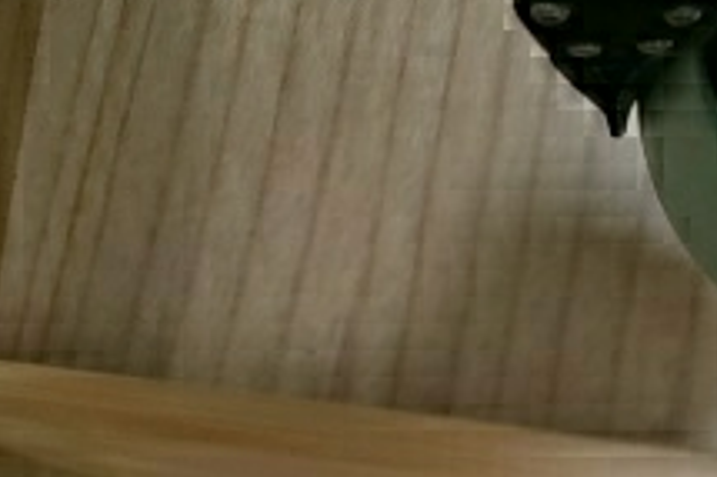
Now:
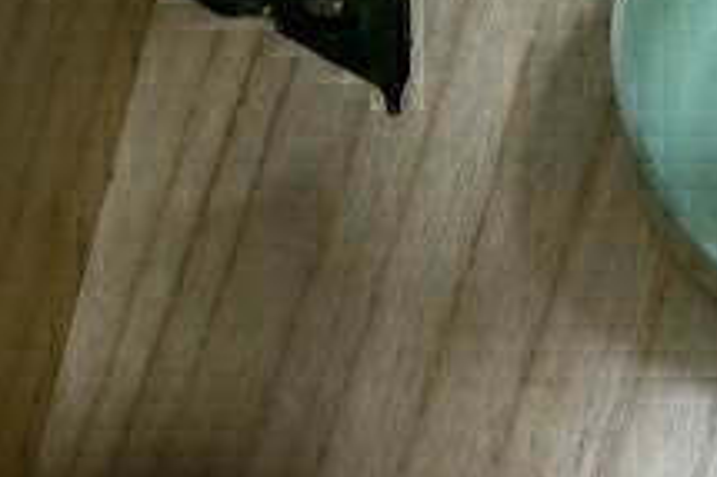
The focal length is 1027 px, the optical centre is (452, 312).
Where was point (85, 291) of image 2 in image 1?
[6, 253]
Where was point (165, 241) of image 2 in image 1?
[56, 217]
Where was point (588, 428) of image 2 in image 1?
[336, 313]
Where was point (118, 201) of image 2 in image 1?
[22, 193]
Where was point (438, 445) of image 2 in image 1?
[244, 332]
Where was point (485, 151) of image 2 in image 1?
[261, 145]
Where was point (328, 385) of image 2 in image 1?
[172, 301]
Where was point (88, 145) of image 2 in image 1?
out of view
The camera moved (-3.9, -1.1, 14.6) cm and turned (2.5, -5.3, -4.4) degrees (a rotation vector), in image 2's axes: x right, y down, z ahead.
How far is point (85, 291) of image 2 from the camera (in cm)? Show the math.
In image 1: (6, 253)
Lens distortion: small
Corrected for the turn = (6, 253) rotated by (-2.5, 5.3, 4.4) degrees = (119, 270)
Disparity in x = 119 - 85 = 34 px
Pixels from centre = 119 - 452 = -333 px
Depth = (focal length · move right - pixels from centre · move ahead) / disparity = (1027 · (-3.9) - (-333) · 14.6) / 34 = (-4005.3 - (-4861.8)) / 34 = 856.5 / 34 = 25.2 cm
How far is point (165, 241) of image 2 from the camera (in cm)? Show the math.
In image 1: (56, 217)
Lens distortion: small
Corrected for the turn = (56, 217) rotated by (-2.5, 5.3, 4.4) degrees = (169, 239)
Disparity in x = 169 - 165 = 4 px, too small to triangulate
Depth by eye ≈ 25.0 cm
